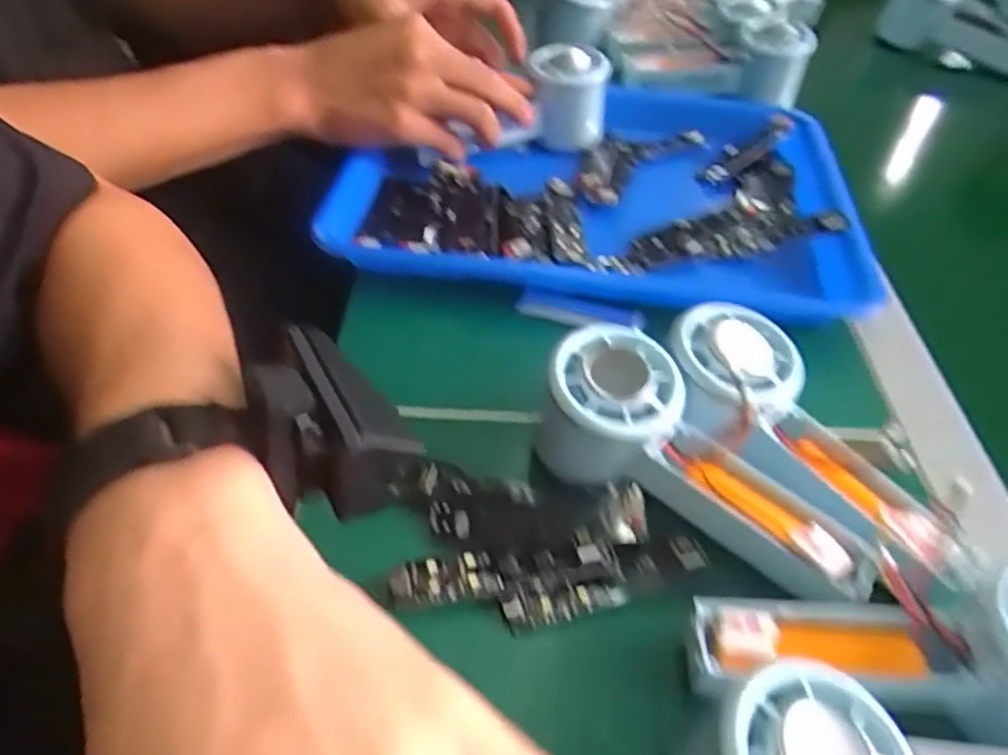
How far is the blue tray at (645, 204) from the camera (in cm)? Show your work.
Edge pixels: (313, 222), (884, 283)
True span ≈ 40.5 cm
Span in pixels = √((884 - 313)² + (283 - 222)²) = 574 px
Focal length ≈ 680 px
Depth = focal length · true span / span in pixels = 680 · 40.5 / 574 = 48.0 cm
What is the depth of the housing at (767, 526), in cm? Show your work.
Edge pixels: (543, 407), (876, 574)
True span ≈ 16.3 cm
Span in pixels = √((876 - 543)² + (574 - 407)²) = 373 px
Depth = focal length · true span / span in pixels = 680 · 16.3 / 373 = 29.7 cm
